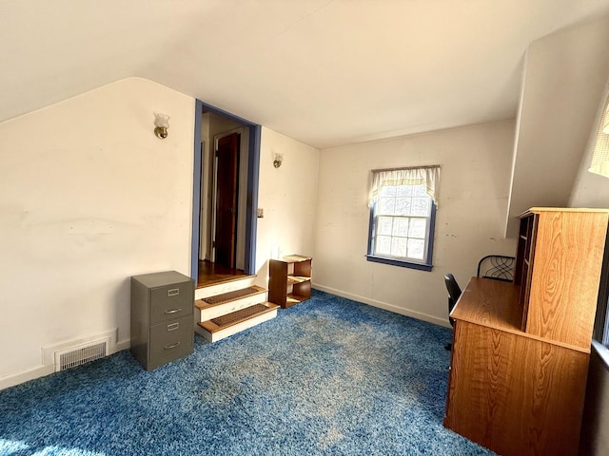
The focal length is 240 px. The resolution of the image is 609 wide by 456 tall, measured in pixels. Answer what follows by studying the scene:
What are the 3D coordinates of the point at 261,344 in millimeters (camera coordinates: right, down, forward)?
(-425, 1144, 2404)

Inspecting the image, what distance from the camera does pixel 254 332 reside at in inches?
104

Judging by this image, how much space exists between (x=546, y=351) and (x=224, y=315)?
259 centimetres

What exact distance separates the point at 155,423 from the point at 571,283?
7.94 feet

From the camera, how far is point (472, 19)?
1345 mm

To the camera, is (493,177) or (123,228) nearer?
(123,228)

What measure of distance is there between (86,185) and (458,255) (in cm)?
376

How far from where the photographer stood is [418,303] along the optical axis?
10.5ft

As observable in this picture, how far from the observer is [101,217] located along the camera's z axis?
2.01m

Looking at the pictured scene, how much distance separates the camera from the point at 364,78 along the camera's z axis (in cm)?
198

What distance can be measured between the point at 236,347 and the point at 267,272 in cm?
129

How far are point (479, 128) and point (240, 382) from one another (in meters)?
3.51

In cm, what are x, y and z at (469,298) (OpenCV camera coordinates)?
(130, 56, 192)

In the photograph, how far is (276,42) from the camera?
1.60 metres

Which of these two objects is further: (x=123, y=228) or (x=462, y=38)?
(x=123, y=228)

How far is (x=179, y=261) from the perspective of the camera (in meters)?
2.52

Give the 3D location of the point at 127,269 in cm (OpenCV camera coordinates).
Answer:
(-157, 37, 218)

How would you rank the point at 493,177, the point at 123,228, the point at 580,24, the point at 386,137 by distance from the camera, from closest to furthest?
the point at 580,24
the point at 123,228
the point at 493,177
the point at 386,137

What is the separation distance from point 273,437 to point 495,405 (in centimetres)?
129

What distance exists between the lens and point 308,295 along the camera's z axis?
373 centimetres

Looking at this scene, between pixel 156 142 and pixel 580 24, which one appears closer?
pixel 580 24

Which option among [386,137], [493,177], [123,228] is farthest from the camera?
[386,137]

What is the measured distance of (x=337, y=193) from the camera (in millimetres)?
3969
